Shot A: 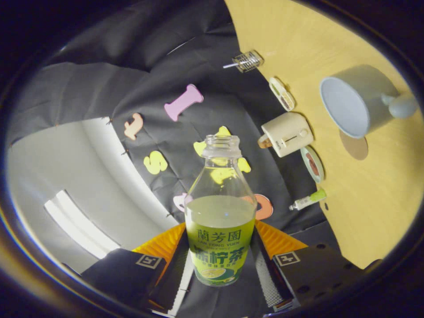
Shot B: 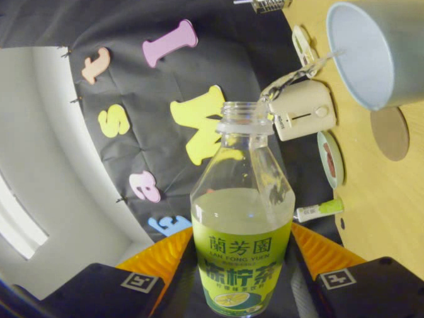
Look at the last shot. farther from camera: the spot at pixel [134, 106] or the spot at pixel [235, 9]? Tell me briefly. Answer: It's the spot at pixel [134, 106].
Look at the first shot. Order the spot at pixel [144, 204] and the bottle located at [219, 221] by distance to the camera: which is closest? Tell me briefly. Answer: Pretty sure it's the bottle located at [219, 221].
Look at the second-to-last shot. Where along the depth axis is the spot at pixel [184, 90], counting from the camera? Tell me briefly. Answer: Looks like 79.7 cm.
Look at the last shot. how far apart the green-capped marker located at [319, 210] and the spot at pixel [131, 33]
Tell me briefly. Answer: About 124.5 cm, straight-line.
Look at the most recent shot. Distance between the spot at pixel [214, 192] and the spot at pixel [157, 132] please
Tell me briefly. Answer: It comes to 95.8 cm.
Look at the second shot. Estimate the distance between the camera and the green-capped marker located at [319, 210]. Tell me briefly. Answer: Close to 64.4 cm.
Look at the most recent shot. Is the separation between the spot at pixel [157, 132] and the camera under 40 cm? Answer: no
